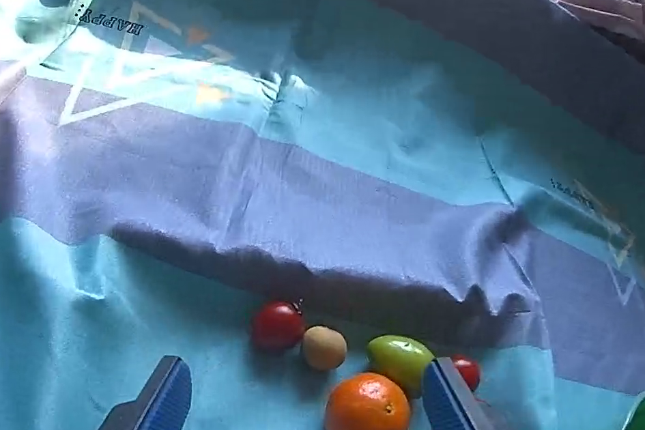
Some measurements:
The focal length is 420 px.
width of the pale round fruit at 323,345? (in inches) About 1.0 in
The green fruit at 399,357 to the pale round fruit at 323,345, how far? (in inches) About 1.7 in
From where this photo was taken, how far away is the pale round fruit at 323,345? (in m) About 0.230 m
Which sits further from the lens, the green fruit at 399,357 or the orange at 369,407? The green fruit
